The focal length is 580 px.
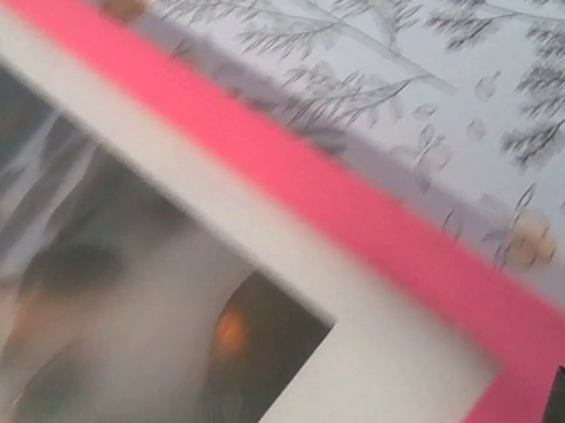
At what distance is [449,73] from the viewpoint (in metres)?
0.20

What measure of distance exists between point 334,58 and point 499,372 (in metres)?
0.12

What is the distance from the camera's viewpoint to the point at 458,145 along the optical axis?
195 mm

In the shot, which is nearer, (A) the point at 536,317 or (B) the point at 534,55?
(A) the point at 536,317

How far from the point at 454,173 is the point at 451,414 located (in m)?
0.08

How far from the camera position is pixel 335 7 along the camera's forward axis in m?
0.22

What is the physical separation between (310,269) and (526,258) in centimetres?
6.6

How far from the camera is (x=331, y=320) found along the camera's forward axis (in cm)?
18.2

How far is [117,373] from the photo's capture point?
0.632 ft

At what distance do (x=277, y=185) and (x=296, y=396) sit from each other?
6.9 cm

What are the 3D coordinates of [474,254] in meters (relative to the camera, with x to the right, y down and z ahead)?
(0.060, 0.014, 0.183)

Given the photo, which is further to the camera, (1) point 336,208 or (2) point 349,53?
(2) point 349,53

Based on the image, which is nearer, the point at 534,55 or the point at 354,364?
the point at 354,364

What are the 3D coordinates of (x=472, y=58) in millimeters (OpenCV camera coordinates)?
(65, -53, 204)

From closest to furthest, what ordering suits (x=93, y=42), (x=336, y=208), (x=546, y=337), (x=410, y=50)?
(x=546, y=337)
(x=336, y=208)
(x=410, y=50)
(x=93, y=42)

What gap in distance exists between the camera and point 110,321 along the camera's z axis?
7.78 inches

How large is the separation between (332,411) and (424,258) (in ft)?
0.18

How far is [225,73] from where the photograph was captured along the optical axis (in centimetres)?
22.6

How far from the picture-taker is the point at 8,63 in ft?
0.80

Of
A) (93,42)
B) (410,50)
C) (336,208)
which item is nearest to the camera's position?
(336,208)

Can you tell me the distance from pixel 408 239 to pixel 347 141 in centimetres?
4.4

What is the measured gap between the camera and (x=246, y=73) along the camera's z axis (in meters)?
0.22

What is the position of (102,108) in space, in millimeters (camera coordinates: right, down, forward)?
(-71, -41, 225)
